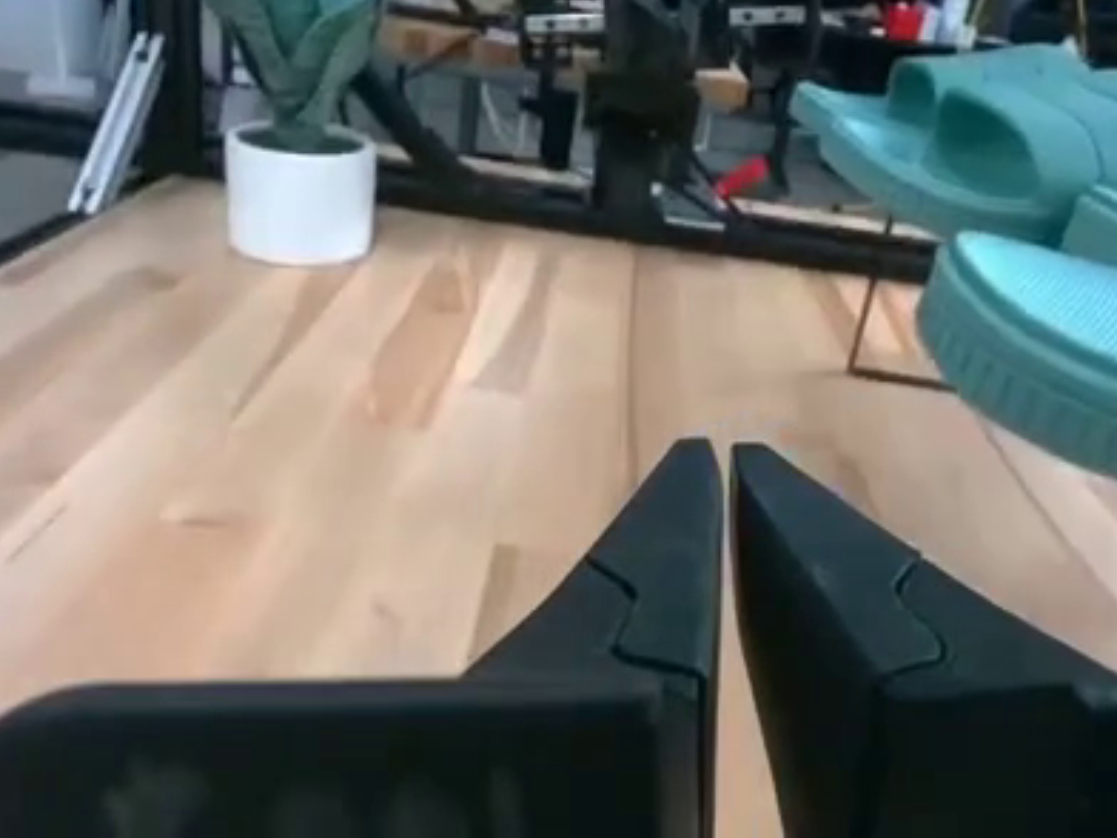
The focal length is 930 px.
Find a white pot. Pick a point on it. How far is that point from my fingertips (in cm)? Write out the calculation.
Where the fingertips would meet: at (746, 475), depth ≈ 10.9 cm
White pot: at (303, 195), depth ≈ 59.5 cm
Forward = object depth - fingertip depth = 59.5 - 10.9 = 48.6 cm
Right of the fingertips ≈ -23.7 cm
Down from the fingertips ≈ -9.6 cm
Straight-line distance = √(forward² + right² + down²) = √(48.6² + (-23.7)² + (-9.6)²) = 54.9 cm
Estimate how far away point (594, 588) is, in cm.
7.0
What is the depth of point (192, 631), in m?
0.313
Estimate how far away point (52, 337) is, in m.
0.474
